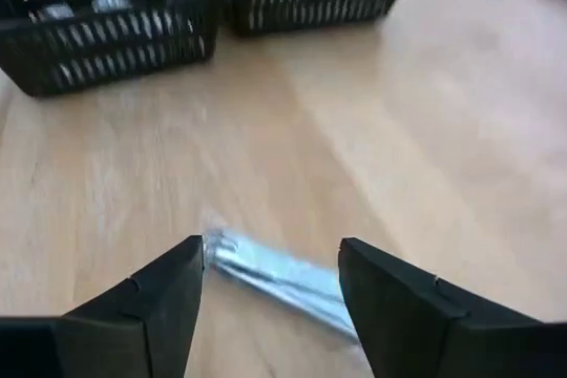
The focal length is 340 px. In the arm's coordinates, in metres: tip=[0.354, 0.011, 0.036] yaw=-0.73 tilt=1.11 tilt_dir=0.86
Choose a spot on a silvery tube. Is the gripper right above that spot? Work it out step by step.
Silvery tube: pixel (282, 280)
Where the gripper would land: (266, 296)
Error right in the image ≈ 0.007 m
Error up in the image ≈ 0.006 m
Image right, in the arm's axes = (cos(yaw), sin(yaw)) = (cos(-0.73), sin(-0.73)) = (0.745, -0.667)
Image up, in the arm's axes = (-sin(yaw), cos(yaw)) = (0.667, 0.745)
Move = error right × image right + error up × image up = 0.007 × (0.745, -0.667) + 0.006 × (0.667, 0.745) = (0.009, 0.000) m
Goal = tip + move = (0.354, 0.011) + (0.009, 0.000) = (0.363, 0.011) m
Distance to move = √(0.009² + 0.000²) = 0.009 m
Lined up (within 0.02 m)? 0.009 < 0.02, so yes
